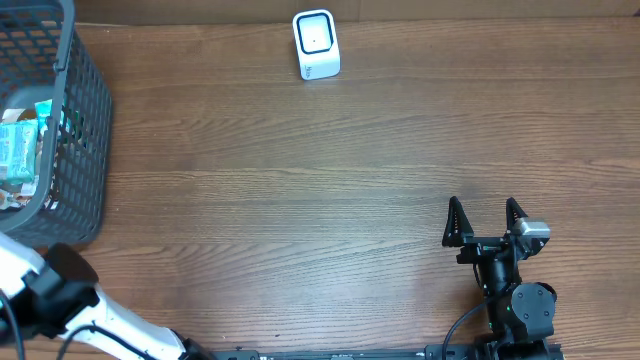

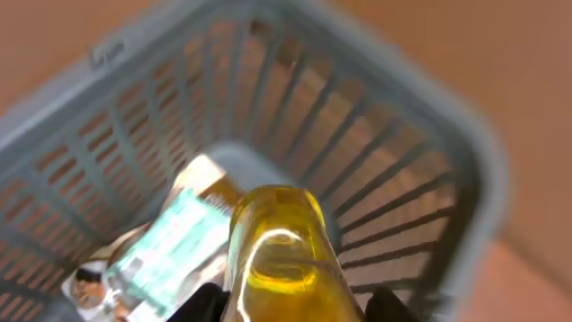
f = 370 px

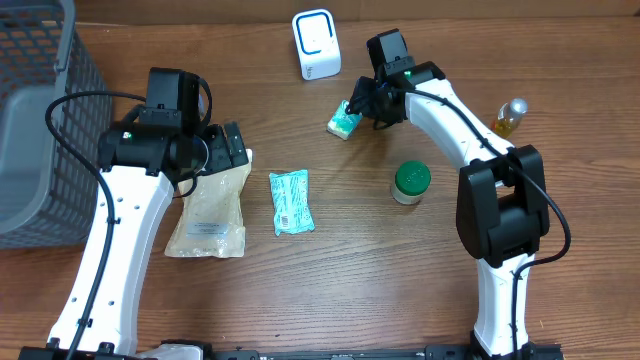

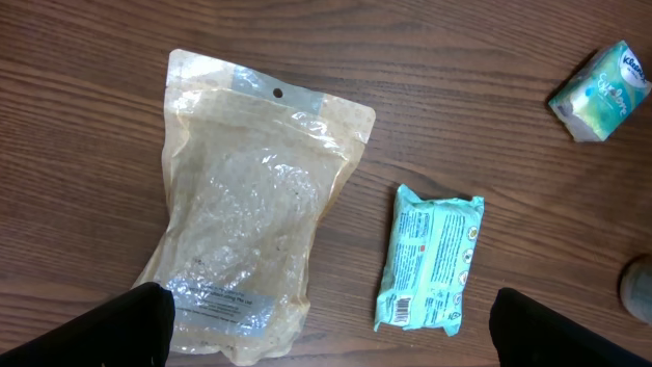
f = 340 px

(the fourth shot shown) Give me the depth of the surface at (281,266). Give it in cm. 25.5
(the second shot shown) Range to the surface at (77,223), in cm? 33.5
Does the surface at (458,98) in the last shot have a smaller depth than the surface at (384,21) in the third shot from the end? yes
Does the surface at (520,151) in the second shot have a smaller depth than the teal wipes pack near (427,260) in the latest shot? no
